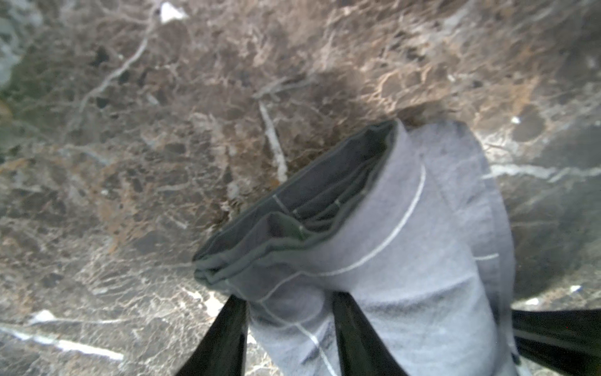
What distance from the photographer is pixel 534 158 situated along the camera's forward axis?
4.08 inches

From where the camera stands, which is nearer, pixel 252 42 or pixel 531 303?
pixel 252 42

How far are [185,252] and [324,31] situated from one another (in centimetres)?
10.4

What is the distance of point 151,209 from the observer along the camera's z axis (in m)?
0.090

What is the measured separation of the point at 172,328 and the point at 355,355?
95mm

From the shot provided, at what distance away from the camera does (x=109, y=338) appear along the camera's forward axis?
10.7cm

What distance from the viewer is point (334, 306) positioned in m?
0.090

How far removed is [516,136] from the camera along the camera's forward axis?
99mm

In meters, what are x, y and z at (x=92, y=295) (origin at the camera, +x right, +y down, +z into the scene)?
(-0.096, 0.049, 0.098)

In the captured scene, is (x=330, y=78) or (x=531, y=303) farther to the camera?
(x=531, y=303)

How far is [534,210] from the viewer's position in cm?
11.3

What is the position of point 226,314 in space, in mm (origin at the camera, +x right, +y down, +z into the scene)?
(-26, 45, 78)

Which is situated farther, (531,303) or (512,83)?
(531,303)

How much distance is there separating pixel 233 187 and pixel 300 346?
3.15 inches

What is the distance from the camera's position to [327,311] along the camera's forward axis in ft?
0.311

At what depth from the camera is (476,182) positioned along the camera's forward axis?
3.89 inches

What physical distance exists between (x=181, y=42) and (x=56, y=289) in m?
0.117
